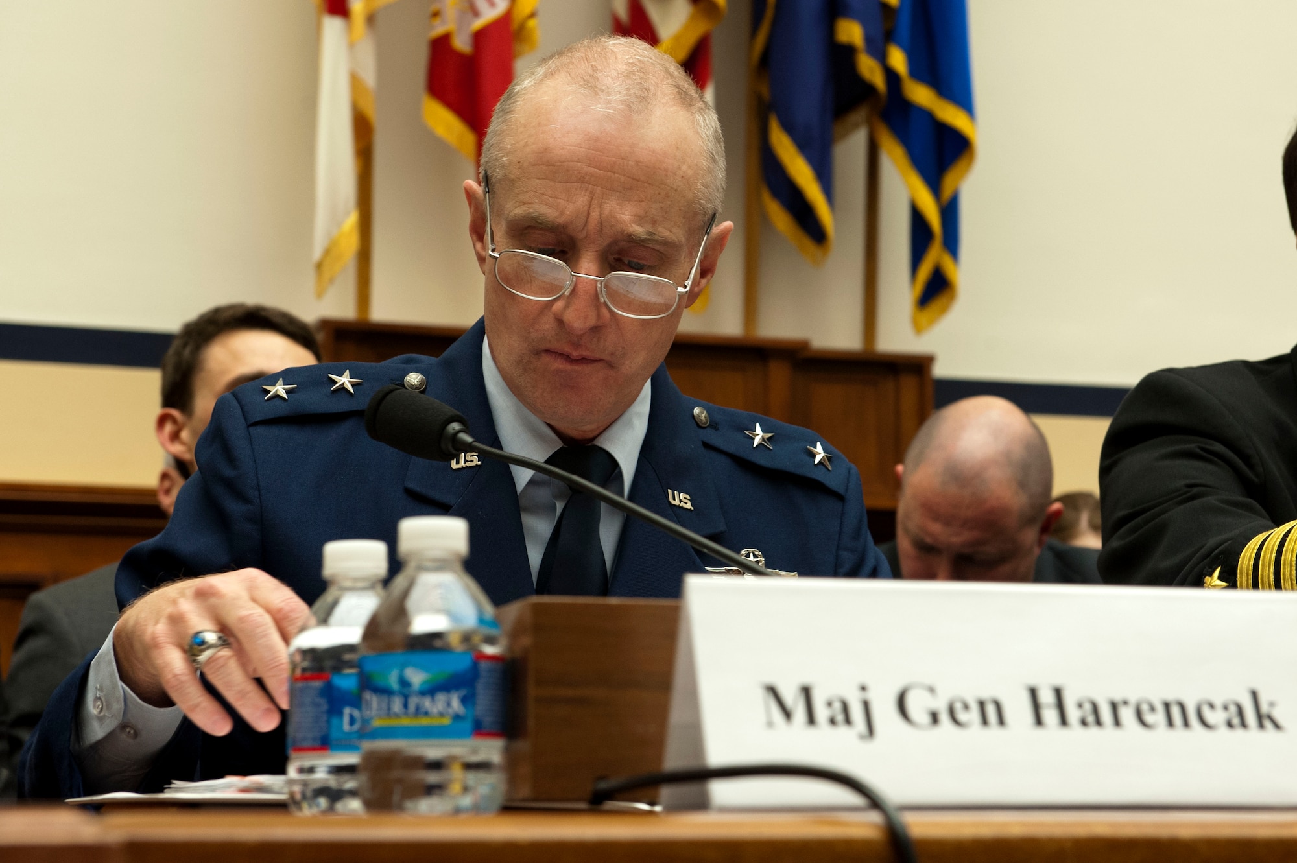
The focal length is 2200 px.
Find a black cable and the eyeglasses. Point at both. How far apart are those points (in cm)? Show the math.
Black cable: at (766, 770), depth ≈ 93.2 cm
Eyeglasses: at (612, 285), depth ≈ 151.6 cm
Difference in the image plane ≈ 25.5 cm
Depth difference = 151.6 - 93.2 = 58.4 cm
Total distance = sqrt(difference in the image plane^2 + depth difference^2) = sqrt(25.5^2 + 58.4^2) = 63.7 cm
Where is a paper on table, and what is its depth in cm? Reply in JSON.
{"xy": [202, 792], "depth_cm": 112.2}
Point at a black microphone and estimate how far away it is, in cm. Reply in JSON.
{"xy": [454, 438], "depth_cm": 120.6}
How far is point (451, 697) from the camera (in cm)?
96.0
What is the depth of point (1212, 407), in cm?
177.3
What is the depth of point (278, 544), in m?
1.513
